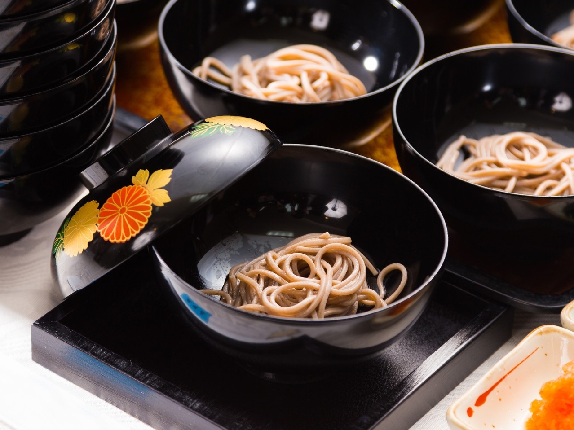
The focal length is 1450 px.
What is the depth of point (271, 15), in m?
0.755
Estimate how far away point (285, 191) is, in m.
0.619
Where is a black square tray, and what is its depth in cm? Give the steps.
Location: (247, 405)
Edges: (31, 355), (448, 391)
Size in the image = √((448 - 31)² + (391 - 355)²) = 419 px
True size ≈ 16.4 cm
Distance from the camera = focal length × true size / size in the image = 1450 × 16.4 / 419 = 56.8 cm
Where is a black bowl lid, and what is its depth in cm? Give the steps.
Location: (152, 190)
Edges: (51, 262), (254, 120)
Size in the image = √((254 - 51)² + (262 - 120)²) = 248 px
True size ≈ 9.6 cm
Distance from the camera = focal length × true size / size in the image = 1450 × 9.6 / 248 = 56.1 cm
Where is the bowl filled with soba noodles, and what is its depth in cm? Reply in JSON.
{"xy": [530, 146], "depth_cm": 68.3}
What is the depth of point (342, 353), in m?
0.537
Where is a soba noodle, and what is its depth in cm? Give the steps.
Location: (308, 280)
Edges: (202, 291), (407, 275)
Size in the image = √((407 - 202)² + (291 - 275)²) = 206 px
True size ≈ 8.1 cm
Distance from the camera = focal length × true size / size in the image = 1450 × 8.1 / 206 = 57.0 cm
